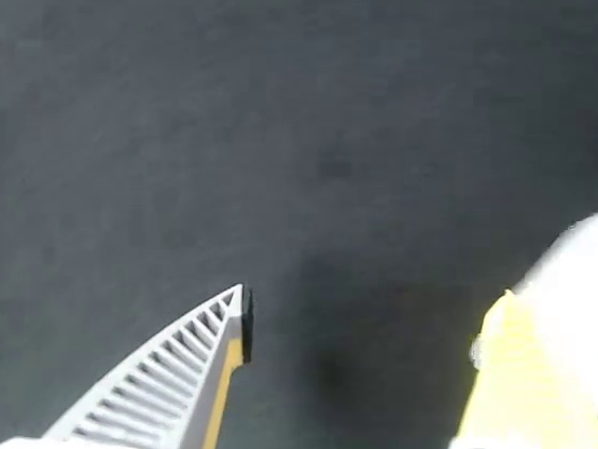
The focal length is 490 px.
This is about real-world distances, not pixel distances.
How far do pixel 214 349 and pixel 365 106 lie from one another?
0.310 feet

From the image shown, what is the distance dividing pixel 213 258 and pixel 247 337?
0.141 ft

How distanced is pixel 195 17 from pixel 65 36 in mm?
51

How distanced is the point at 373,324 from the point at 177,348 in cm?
6.4

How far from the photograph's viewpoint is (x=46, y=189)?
168 mm

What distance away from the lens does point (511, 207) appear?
0.147m

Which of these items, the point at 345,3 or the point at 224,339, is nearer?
the point at 224,339

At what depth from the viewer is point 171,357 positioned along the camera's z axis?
9.9 centimetres

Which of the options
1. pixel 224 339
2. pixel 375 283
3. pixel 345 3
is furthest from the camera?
pixel 345 3

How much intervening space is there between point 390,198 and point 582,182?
54 millimetres

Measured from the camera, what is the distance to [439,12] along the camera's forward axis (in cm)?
16.3

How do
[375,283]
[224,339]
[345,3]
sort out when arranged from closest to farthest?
[224,339]
[375,283]
[345,3]

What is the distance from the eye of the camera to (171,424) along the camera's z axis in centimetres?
8.4

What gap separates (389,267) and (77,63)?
134mm

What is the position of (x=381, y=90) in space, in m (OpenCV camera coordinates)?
(0.027, -0.043, 0.160)

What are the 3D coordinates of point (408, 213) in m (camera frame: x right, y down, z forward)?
(0.033, -0.003, 0.150)

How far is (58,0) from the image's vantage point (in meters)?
0.185

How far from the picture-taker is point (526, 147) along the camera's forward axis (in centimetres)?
15.0

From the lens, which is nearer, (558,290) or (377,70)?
(558,290)

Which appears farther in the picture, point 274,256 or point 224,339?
point 274,256

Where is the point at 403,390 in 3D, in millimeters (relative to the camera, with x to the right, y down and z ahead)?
(29, 46, 140)

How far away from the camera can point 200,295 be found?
0.503ft

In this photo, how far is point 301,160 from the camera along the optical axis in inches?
6.23
